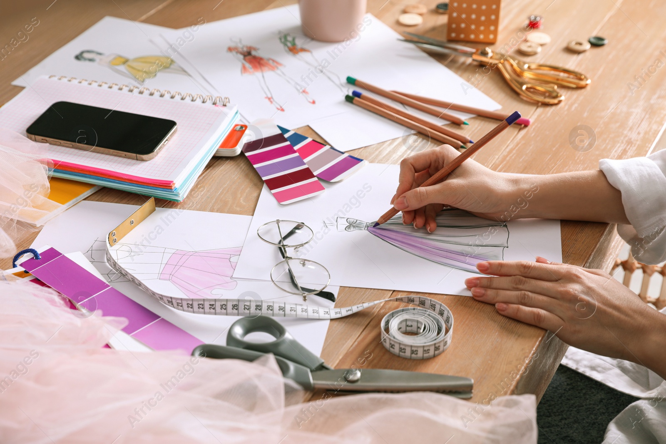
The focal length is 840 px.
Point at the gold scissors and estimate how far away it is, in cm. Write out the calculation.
Position in the image: (513, 70)
Opposite edges: (405, 34), (586, 86)
Size in the image = √((586 - 405)² + (86 - 34)²) = 188 px
Real size ≈ 21.6 cm
Distance = focal length × real size / size in the image = 840 × 21.6 / 188 = 96.5 cm
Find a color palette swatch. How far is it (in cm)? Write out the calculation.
Position in the image: (107, 301)
Opposite edges: (30, 258), (191, 350)
Size in the image = √((191 - 30)² + (350 - 258)²) = 185 px
Real size ≈ 15.0 cm
Distance = focal length × real size / size in the image = 840 × 15.0 / 185 = 68.1 cm
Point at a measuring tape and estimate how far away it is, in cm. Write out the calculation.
Position in the image: (393, 324)
Opposite edges: (106, 255), (449, 340)
Size in the image = √((449 - 106)² + (340 - 255)²) = 353 px
Real size ≈ 27.9 cm
Distance = focal length × real size / size in the image = 840 × 27.9 / 353 = 66.4 cm
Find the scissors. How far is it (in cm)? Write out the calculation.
Position in the image: (321, 371)
Opposite edges: (200, 346), (469, 397)
Size in the image = √((469 - 200)² + (397 - 346)²) = 274 px
Real size ≈ 20.1 cm
Distance = focal length × real size / size in the image = 840 × 20.1 / 274 = 61.6 cm
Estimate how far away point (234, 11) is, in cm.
110.9
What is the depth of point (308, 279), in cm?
70.1
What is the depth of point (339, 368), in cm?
62.8
